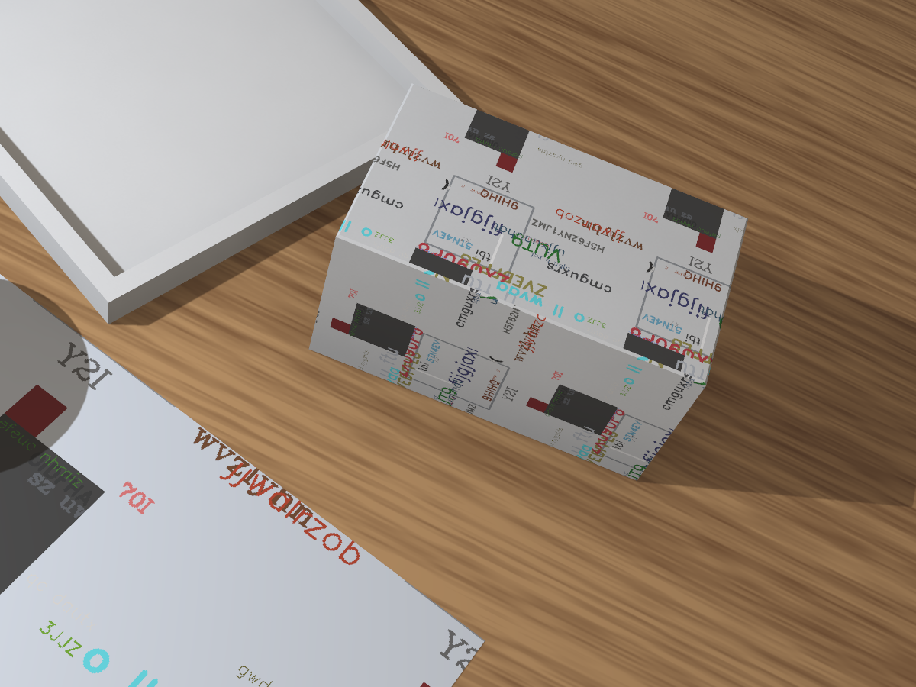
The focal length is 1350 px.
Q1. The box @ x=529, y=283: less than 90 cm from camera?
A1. Yes.

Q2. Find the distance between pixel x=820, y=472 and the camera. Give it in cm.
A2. 50.1 cm.

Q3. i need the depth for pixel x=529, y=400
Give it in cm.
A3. 46.2 cm.

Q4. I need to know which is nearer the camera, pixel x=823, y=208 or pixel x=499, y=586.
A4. Pixel x=499, y=586.

